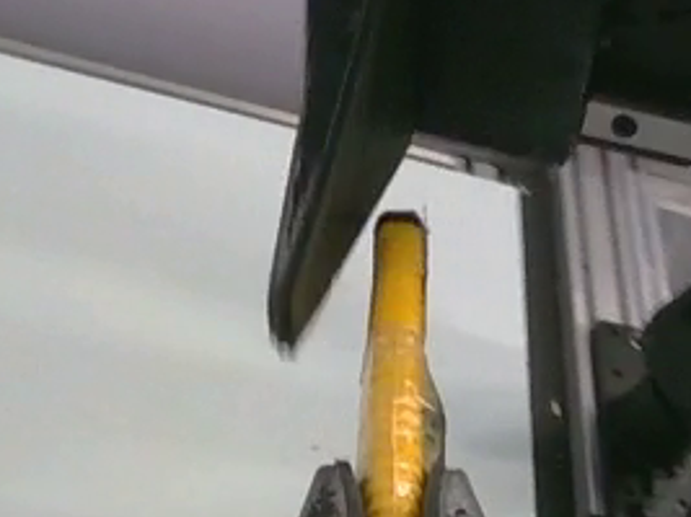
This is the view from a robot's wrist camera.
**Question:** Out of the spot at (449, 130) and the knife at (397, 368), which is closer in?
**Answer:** knife at (397, 368)

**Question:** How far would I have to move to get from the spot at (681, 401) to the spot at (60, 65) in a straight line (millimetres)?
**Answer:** 539

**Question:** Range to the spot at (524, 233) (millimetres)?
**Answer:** 841

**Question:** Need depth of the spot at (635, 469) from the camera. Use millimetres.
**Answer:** 681

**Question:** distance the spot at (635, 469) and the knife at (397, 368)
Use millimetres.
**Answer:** 569

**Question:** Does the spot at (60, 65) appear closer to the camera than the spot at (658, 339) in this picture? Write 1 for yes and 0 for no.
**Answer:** 0

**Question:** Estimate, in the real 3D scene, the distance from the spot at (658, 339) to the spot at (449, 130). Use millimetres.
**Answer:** 448

